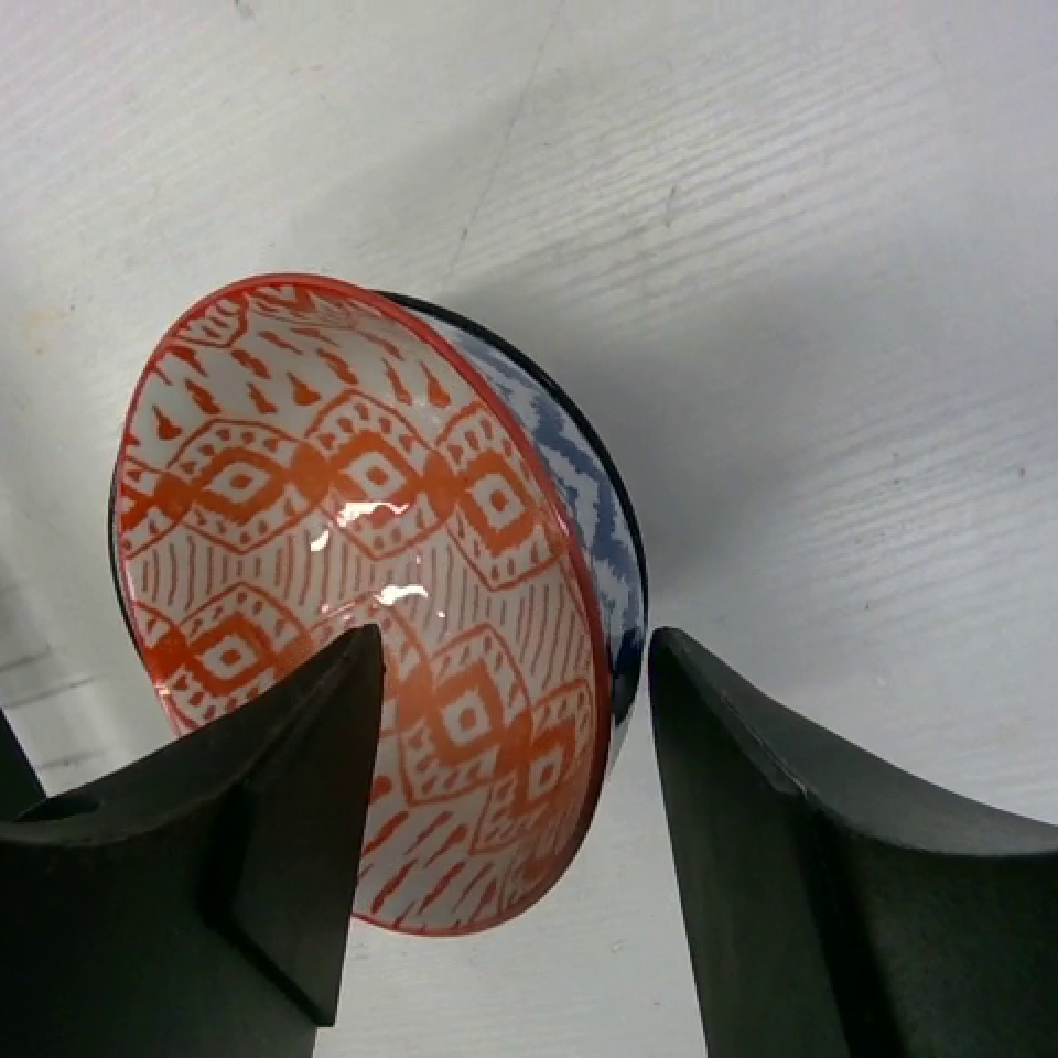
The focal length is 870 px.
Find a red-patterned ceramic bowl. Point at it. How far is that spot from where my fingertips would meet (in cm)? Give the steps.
Where the fingertips would meet: pixel (514, 647), depth ≈ 14.9 cm
Red-patterned ceramic bowl: pixel (325, 474), depth ≈ 18.9 cm
Forward = object depth - fingertip depth = 18.9 - 14.9 = 4.0 cm
Right of the fingertips ≈ -4.2 cm
Down from the fingertips ≈ -3.3 cm
Total distance = √(forward² + right² + down²) = √(4.0² + (-4.2)² + (-3.3)²) = 6.7 cm
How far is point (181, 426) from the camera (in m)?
0.173
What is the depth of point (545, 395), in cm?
14.2
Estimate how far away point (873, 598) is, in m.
0.203
